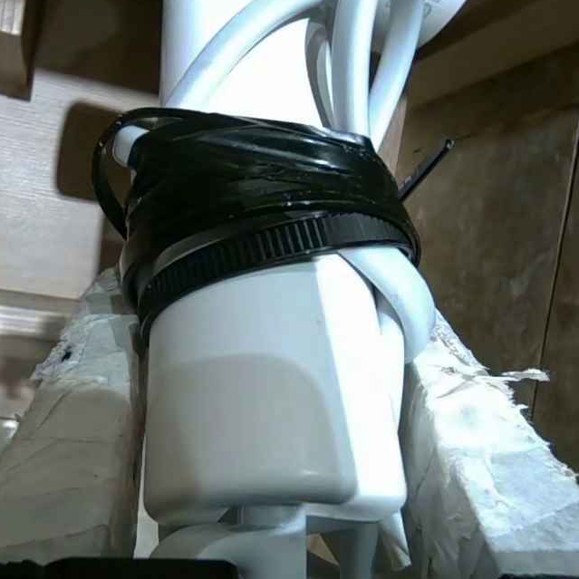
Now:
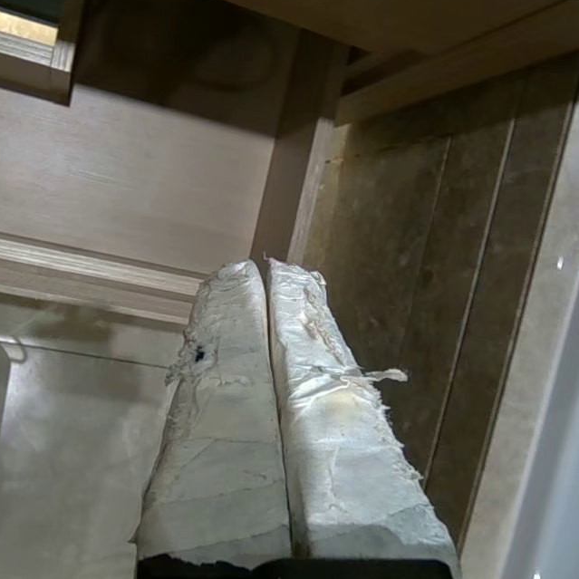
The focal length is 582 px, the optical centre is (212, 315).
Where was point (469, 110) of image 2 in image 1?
out of view
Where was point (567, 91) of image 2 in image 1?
out of view
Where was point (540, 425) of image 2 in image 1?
out of view
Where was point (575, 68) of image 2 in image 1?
out of view
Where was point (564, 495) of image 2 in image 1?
out of view
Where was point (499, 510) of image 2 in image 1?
out of view
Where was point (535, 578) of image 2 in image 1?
out of view
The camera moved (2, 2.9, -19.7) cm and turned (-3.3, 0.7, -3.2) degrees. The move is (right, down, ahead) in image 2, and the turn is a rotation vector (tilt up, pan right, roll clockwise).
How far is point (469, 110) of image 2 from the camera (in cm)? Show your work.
In image 1: out of view, so can't triangulate
Depth ≈ 57.3 cm
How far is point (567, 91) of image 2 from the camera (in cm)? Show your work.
In image 1: out of view, so can't triangulate
Depth ≈ 46.4 cm
